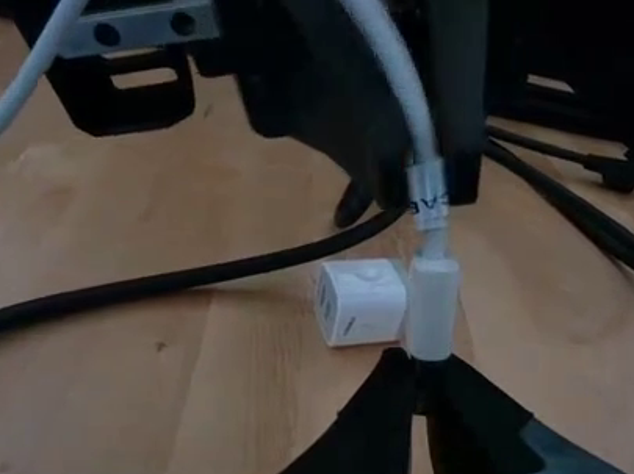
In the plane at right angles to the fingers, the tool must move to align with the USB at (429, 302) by 0.1 centimetres to the right and 2.0 centimetres up.
